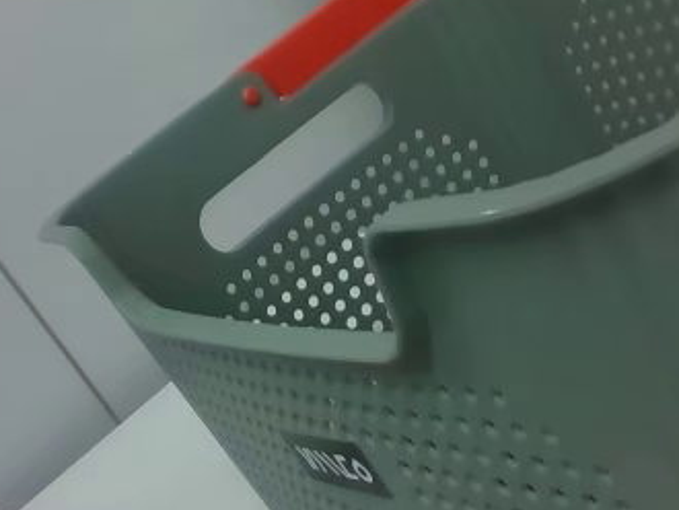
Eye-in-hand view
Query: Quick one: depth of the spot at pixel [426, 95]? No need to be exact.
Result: In camera coordinates, the spot at pixel [426, 95] has a depth of 23 inches.
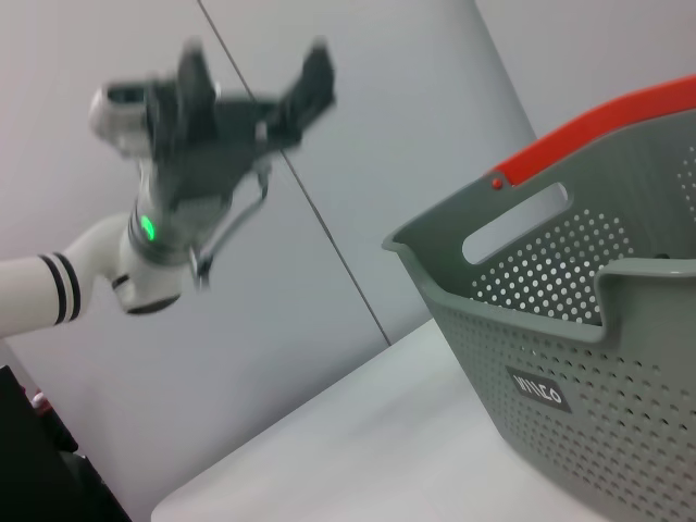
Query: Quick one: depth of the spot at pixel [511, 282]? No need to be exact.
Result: In camera coordinates, the spot at pixel [511, 282] has a depth of 22 inches.
